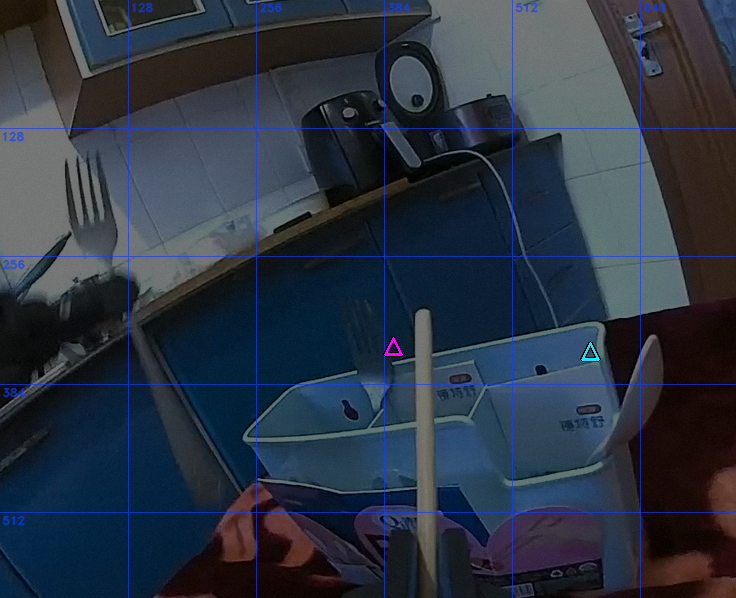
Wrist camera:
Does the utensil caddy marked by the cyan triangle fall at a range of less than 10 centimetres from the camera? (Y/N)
N.
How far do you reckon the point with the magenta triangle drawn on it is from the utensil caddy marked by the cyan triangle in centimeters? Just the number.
80.1
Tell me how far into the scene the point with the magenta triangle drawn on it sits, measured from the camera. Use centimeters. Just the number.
101.5
